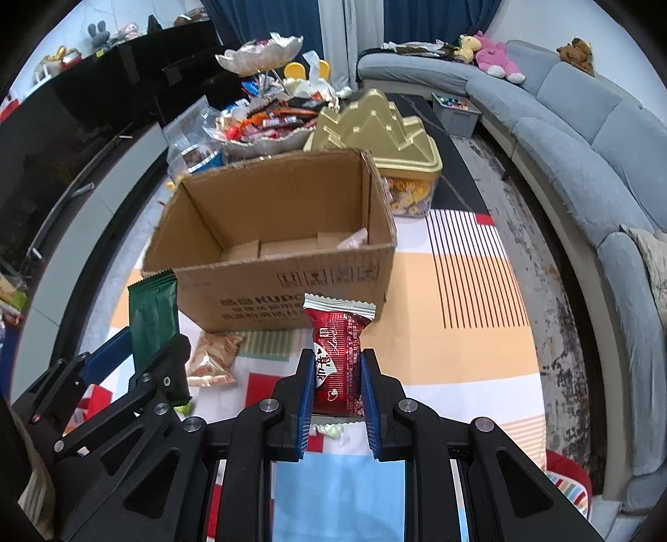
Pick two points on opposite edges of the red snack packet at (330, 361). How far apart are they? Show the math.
True size ≈ 5.4 cm
Edge pixels: (323, 413), (340, 299)
Apparent size = √((340 − 323)² + (413 − 299)²) = 115 px
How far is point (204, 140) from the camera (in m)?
0.459
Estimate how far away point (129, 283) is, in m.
0.382
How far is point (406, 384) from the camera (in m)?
0.272
